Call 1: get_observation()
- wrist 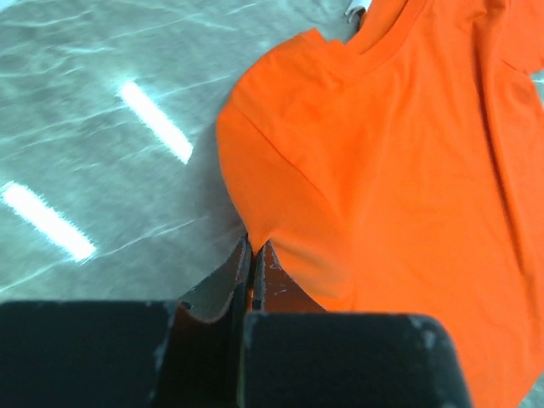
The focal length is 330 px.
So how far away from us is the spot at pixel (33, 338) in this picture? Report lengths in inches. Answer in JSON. {"estimate_in": 1.2}
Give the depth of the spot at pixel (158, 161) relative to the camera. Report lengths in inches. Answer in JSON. {"estimate_in": 10.8}
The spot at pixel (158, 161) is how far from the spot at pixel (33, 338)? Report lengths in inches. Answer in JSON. {"estimate_in": 10.2}
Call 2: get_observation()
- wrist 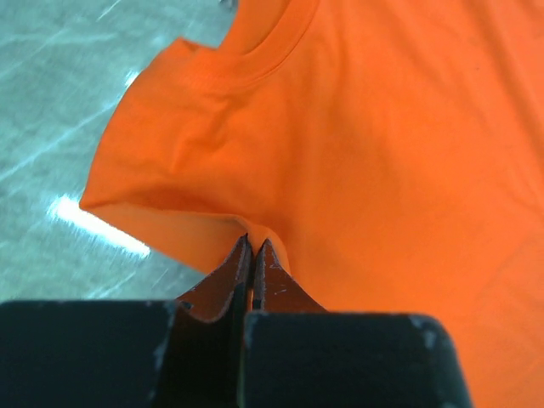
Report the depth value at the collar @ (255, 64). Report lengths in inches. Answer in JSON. {"estimate_in": 9.7}
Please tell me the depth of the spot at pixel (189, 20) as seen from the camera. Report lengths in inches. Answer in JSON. {"estimate_in": 9.3}
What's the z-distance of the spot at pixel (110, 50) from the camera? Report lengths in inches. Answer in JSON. {"estimate_in": 8.9}
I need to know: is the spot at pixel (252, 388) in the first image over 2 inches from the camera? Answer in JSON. {"estimate": false}
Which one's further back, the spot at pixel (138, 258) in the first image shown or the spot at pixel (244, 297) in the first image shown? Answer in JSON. {"estimate": "spot at pixel (138, 258) in the first image shown"}
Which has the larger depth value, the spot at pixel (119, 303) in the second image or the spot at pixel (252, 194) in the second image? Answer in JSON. {"estimate": "spot at pixel (252, 194) in the second image"}
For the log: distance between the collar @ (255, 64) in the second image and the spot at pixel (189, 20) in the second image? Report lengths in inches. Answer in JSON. {"estimate_in": 2.2}
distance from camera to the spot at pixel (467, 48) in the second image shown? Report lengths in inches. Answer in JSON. {"estimate_in": 11.4}
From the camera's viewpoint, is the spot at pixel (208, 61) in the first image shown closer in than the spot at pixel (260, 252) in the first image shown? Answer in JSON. {"estimate": false}
